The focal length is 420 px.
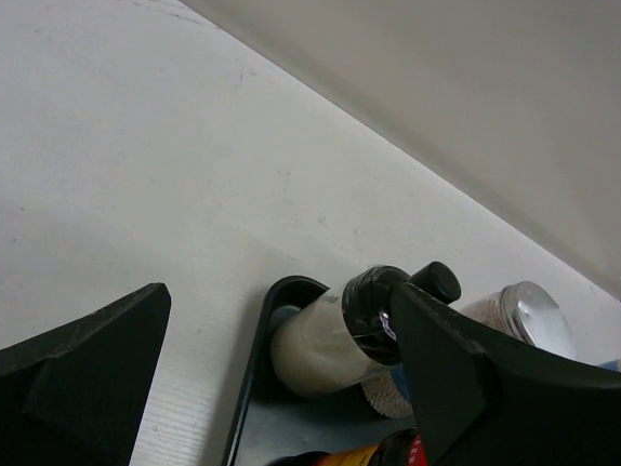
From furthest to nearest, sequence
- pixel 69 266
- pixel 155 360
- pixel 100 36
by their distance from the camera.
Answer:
1. pixel 100 36
2. pixel 69 266
3. pixel 155 360

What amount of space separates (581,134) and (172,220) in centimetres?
54.9

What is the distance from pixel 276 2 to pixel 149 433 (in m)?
0.474

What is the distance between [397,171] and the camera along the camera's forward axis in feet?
1.857

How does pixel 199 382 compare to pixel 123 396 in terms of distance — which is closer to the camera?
pixel 123 396

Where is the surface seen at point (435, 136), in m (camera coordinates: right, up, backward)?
(0.178, 0.137, -0.613)

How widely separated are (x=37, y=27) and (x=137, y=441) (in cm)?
34.1

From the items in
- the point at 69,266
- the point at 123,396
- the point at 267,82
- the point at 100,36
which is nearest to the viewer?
the point at 123,396

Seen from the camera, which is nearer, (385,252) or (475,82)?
(385,252)

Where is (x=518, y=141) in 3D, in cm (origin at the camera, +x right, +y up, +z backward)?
(29.0, 12.8, -60.1)

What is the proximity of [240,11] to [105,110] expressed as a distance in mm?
253

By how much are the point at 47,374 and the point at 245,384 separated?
206 millimetres

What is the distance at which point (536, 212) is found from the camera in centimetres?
69.4

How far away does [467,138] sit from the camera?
608 millimetres

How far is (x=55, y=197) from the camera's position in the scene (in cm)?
28.2

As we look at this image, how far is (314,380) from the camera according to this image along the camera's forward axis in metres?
0.285

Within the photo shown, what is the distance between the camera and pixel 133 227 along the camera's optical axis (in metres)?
0.304

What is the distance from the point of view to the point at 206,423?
0.263 meters

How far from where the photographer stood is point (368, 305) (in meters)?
0.247

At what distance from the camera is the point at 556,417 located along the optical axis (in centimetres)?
5.5

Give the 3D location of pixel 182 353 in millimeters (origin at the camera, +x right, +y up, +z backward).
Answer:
(-86, -81, -278)

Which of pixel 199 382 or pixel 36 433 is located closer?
pixel 36 433

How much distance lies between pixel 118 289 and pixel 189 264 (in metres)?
0.057
